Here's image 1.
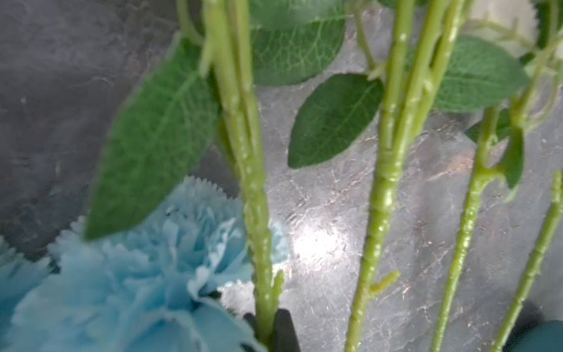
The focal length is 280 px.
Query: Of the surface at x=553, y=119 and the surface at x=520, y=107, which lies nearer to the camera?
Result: The surface at x=520, y=107.
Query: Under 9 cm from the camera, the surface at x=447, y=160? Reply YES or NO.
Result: NO.
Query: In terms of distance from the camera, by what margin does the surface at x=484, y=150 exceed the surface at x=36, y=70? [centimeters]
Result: ~4.9 cm.
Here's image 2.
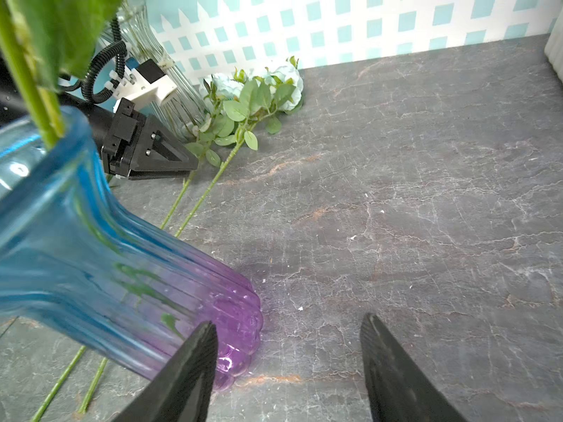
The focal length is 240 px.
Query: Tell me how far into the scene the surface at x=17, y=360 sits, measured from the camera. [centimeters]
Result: ~31.6 cm.
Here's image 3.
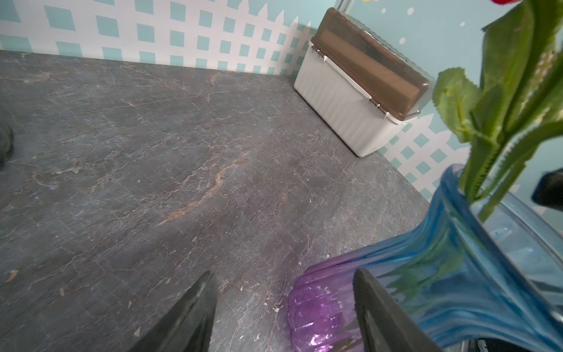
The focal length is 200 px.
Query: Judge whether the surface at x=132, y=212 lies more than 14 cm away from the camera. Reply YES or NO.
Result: YES.
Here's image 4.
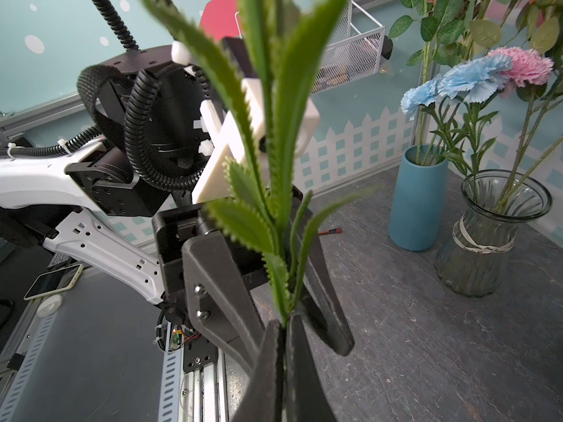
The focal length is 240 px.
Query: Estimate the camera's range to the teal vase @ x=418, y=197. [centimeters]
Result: ~45.2 cm.
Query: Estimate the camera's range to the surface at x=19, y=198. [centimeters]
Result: ~28.5 cm.
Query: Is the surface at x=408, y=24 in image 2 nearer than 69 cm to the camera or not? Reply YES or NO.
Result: YES.
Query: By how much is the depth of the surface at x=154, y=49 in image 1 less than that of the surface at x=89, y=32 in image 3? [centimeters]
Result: 27.2 cm.
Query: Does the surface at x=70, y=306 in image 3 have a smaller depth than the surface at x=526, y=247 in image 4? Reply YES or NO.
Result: YES.
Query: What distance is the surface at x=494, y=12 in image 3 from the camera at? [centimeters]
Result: ~42.7 cm.
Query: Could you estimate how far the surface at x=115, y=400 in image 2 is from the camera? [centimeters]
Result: ~25.3 cm.
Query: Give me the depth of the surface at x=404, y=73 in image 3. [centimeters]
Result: ~43.4 cm.
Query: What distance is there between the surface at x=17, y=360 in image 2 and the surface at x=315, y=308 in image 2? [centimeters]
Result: ~39.3 cm.
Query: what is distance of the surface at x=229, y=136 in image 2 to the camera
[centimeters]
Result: ~43.1 cm.
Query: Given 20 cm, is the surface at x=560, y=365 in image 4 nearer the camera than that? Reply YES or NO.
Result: NO.
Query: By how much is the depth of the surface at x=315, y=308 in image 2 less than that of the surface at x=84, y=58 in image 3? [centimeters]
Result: 9.6 cm.
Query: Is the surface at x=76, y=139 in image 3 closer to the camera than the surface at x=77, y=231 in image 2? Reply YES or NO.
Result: NO.
